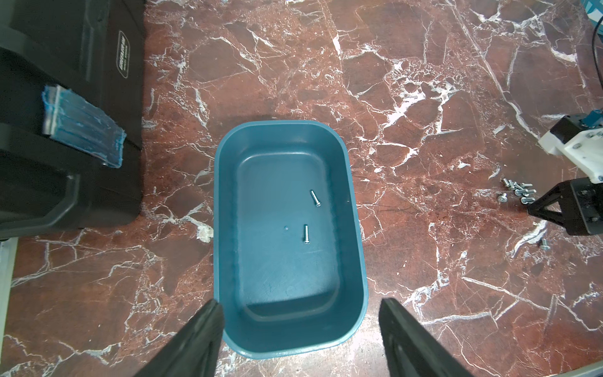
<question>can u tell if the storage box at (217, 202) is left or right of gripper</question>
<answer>Horizontally, the storage box at (217, 202) is offset from the gripper to the left.</answer>
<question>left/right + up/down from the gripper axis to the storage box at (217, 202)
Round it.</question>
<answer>The sideways and vertical offset from the gripper's axis to the storage box at (217, 202) is 9 cm to the left and 3 cm down.</answer>
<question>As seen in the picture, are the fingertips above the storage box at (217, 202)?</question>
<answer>No.</answer>
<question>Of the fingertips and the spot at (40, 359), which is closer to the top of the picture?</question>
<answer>The fingertips are closer to the top edge than the spot at (40, 359).</answer>
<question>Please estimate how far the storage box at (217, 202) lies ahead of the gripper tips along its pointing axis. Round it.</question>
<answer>The storage box at (217, 202) lies ahead of the gripper tips, along the gripper axis, by 14 cm.</answer>
